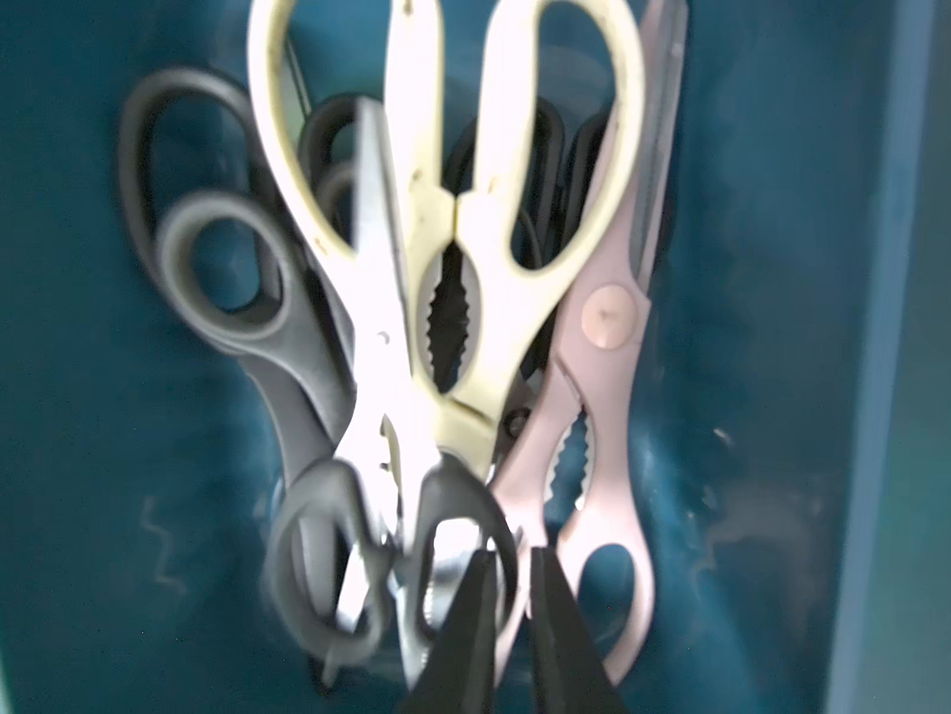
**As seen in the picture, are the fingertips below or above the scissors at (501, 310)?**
below

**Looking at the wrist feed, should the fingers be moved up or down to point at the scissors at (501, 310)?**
up

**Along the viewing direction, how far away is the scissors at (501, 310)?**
0.098 metres

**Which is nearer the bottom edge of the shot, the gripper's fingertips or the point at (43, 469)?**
the gripper's fingertips

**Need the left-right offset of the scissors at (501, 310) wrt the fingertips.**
0.003 metres left

